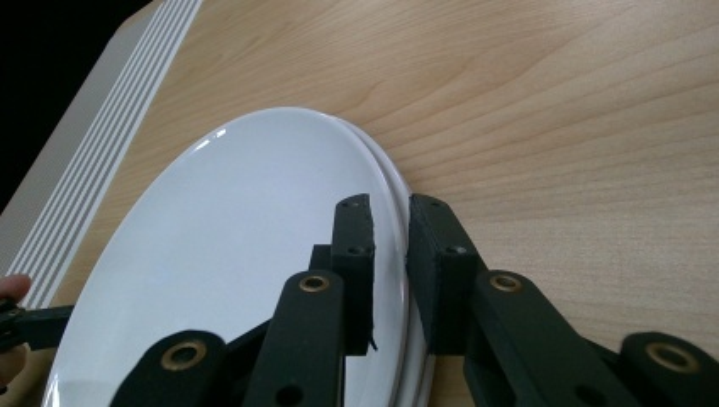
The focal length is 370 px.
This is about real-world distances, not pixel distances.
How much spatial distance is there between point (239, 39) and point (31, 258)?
304mm

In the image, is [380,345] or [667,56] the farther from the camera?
[667,56]

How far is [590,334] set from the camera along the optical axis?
0.10m

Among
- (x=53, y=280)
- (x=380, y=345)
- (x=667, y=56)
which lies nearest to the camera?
(x=380, y=345)

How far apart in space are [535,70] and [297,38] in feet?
0.60

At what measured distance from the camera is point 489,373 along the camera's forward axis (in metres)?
0.07

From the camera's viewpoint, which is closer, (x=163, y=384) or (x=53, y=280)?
(x=163, y=384)

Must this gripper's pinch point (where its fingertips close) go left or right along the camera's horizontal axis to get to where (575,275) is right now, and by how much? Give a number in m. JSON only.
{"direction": "right", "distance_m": 0.057}

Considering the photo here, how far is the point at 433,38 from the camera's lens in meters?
0.19

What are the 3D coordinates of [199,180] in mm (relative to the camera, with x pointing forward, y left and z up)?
(215, 93, 13)

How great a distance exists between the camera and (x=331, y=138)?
0.17 m

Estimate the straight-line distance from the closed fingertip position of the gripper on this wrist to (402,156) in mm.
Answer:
64

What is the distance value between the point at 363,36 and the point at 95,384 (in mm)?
242

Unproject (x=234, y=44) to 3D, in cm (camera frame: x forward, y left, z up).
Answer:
(33.2, 11.2, 14.3)

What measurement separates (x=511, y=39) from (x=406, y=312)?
136 mm

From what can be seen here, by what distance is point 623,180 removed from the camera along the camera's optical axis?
115 mm

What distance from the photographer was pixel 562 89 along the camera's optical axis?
0.14 m

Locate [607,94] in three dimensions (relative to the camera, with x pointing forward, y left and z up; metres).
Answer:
(0.130, -0.089, 0.039)

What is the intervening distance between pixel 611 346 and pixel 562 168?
5.8cm

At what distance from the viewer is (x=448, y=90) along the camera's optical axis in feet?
0.56

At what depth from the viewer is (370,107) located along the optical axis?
194 millimetres

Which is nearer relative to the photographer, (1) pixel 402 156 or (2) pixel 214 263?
(1) pixel 402 156

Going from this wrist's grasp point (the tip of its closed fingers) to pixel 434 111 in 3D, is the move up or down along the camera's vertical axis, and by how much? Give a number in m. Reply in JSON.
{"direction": "up", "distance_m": 0.049}

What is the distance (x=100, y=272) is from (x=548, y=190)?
0.773 ft

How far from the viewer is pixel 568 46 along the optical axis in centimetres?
14.7

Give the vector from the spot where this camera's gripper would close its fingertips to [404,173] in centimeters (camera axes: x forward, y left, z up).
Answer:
(5.1, -1.1, 2.0)

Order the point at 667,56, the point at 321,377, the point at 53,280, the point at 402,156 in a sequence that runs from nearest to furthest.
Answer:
the point at 321,377, the point at 667,56, the point at 402,156, the point at 53,280
